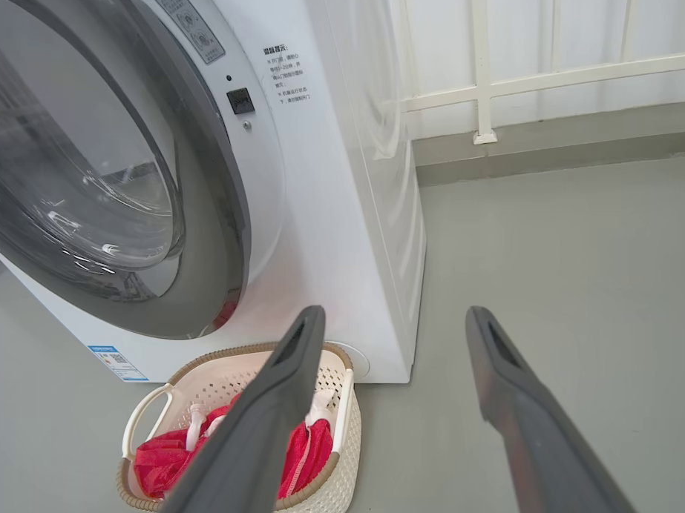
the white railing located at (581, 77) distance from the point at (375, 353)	102 cm
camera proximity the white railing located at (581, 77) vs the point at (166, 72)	the point at (166, 72)
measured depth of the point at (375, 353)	55 cm
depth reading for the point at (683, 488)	36 cm
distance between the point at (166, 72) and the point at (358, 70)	20 cm
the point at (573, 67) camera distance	100 cm
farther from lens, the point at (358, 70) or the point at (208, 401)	the point at (208, 401)
